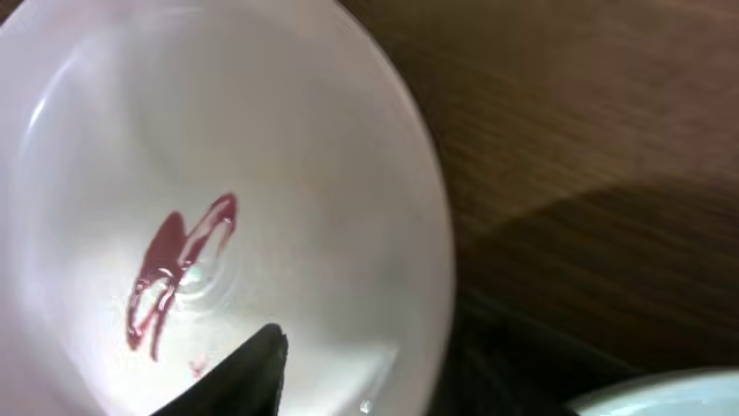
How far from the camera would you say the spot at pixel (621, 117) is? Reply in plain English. From where the picture was taken, the spot at pixel (621, 117) is about 11.2 cm away.
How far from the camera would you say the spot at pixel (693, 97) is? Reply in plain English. From where the picture was taken, the spot at pixel (693, 97) is about 10.8 cm away.
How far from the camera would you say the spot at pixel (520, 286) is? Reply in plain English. From where the picture was taken, the spot at pixel (520, 286) is about 11.4 cm away.
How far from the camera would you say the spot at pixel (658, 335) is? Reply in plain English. From where the picture was taken, the spot at pixel (658, 335) is about 10.5 cm away.
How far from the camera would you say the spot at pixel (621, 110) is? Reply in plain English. From where the picture was taken, the spot at pixel (621, 110) is about 11.2 cm away.
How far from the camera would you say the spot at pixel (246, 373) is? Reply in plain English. From where the picture was taken, the spot at pixel (246, 373) is about 7.0 cm away.
